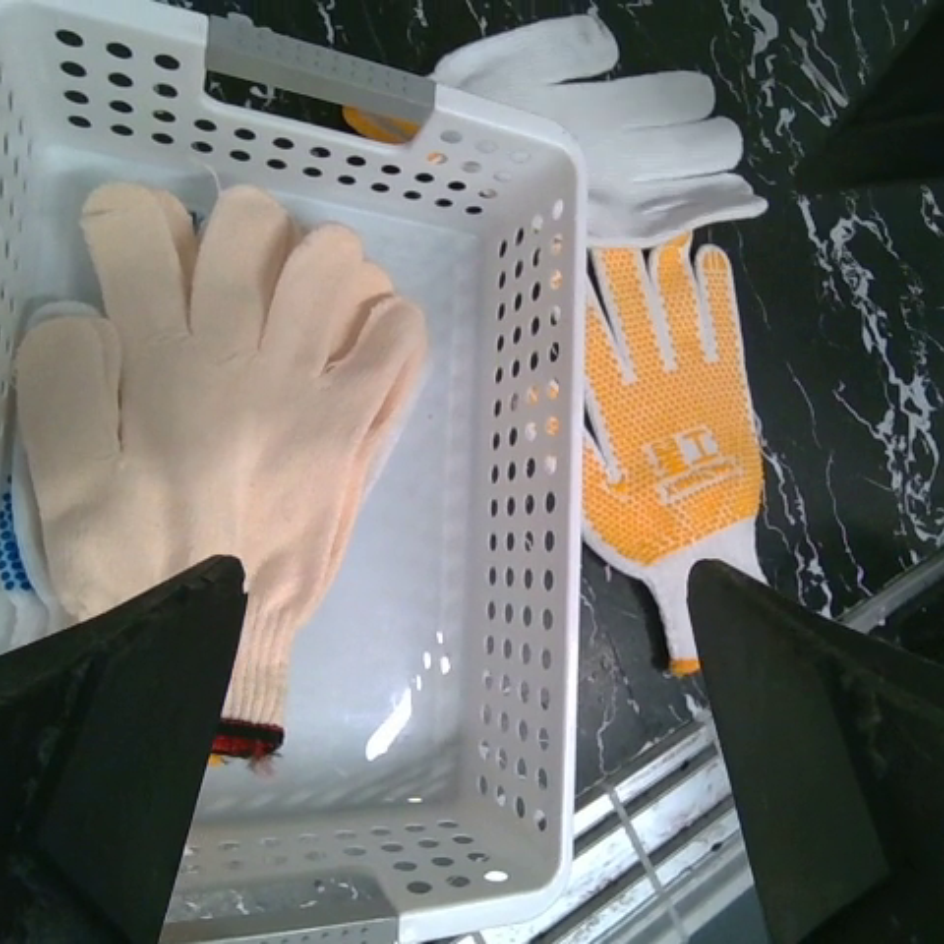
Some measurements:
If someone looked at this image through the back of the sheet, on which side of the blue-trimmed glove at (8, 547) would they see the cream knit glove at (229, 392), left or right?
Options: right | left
left

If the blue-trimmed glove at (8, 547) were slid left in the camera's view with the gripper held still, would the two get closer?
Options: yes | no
no

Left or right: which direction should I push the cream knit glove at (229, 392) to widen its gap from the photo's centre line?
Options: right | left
left

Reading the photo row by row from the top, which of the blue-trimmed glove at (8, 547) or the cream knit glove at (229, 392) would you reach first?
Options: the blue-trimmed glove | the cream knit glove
the cream knit glove

